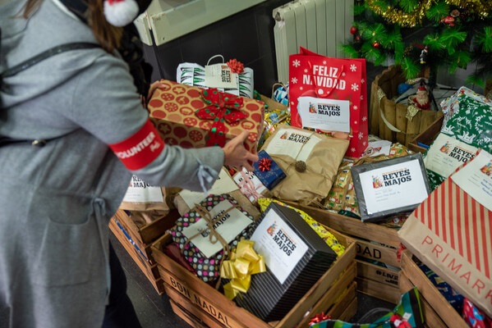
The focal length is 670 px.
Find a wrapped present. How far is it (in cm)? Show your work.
Position in the image: (284, 263)
Endpoints: (267, 321), (298, 214)
Size in pixels = sqrt((298 - 267)^2 + (321 - 214)^2) = 111 px
Actual size ≈ 32.0 cm
Distance = focal length * actual size / size in pixels = 670 * 32.0 / 111 = 193.2 cm
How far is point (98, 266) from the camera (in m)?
1.70
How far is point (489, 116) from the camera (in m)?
2.23
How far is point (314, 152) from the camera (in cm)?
234.4
